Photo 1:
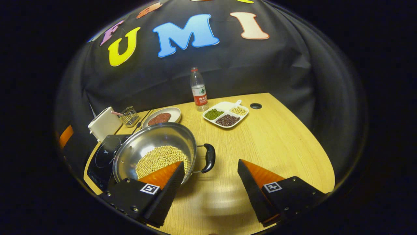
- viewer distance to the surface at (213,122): 0.379 metres
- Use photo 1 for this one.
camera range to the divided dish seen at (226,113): 0.417 metres
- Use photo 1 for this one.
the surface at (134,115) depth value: 0.525 metres
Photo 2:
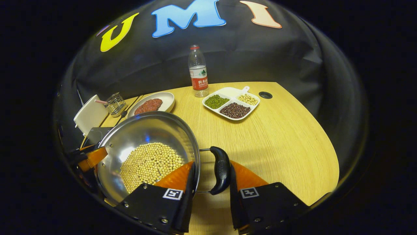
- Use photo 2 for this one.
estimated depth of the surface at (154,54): 0.358 metres
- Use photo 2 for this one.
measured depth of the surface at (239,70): 0.432 metres
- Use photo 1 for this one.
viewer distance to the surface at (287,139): 0.254 metres
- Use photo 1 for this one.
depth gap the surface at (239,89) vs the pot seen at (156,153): 0.266 metres
